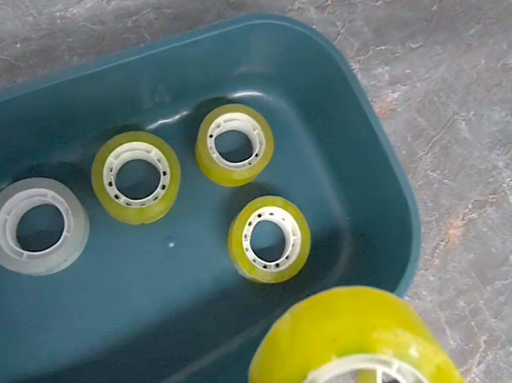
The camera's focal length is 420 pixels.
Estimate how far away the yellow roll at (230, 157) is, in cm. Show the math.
Real size ≈ 4.9 cm
Edges: (221, 185), (247, 107)
Apparent size = √((247 - 221)² + (185 - 107)²) = 82 px
Distance = focal length × real size / apparent size = 420 × 4.9 / 82 = 25.1 cm
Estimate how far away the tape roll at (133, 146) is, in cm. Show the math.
Real size ≈ 5.0 cm
Edges: (136, 131), (136, 224)
Apparent size = 224 - 131 = 93 px
Distance = focal length × real size / apparent size = 420 × 5.0 / 93 = 22.6 cm
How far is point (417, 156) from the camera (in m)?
0.32
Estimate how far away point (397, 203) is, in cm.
23.5
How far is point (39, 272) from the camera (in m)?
0.22
